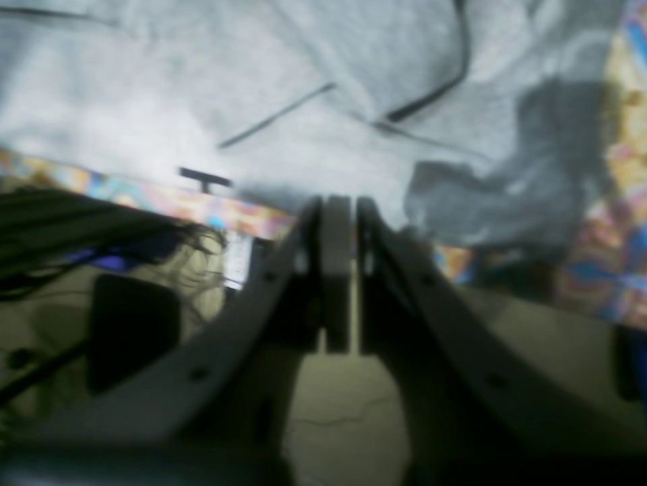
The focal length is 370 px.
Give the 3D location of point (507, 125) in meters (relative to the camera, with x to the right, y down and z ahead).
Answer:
(0.102, -0.065, 0.198)

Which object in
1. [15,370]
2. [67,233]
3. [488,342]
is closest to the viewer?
[488,342]

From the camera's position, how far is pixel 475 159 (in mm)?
205

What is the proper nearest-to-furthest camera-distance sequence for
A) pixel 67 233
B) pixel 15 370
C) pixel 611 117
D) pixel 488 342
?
pixel 488 342, pixel 611 117, pixel 67 233, pixel 15 370

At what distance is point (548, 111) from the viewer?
0.193 metres

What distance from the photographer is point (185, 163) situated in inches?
9.23

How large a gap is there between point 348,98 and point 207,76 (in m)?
0.082

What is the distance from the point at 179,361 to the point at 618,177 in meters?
0.235

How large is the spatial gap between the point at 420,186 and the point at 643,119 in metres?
0.122

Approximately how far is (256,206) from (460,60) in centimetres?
14.4

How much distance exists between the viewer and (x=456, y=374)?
0.058 metres

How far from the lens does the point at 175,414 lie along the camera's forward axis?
0.051 meters

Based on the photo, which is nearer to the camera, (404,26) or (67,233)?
(404,26)

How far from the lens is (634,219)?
197 mm

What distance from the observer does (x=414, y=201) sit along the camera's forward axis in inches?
8.53

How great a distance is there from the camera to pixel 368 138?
0.700 feet

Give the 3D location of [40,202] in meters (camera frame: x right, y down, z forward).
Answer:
(-0.281, -0.041, 0.384)

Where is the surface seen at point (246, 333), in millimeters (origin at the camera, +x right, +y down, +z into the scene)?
(-14, 17, 69)

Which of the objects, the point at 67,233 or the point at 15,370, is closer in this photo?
the point at 67,233

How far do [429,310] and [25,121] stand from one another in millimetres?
286

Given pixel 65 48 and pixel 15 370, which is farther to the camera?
pixel 15 370

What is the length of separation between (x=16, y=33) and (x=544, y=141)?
1.044ft

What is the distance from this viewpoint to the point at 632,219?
197mm
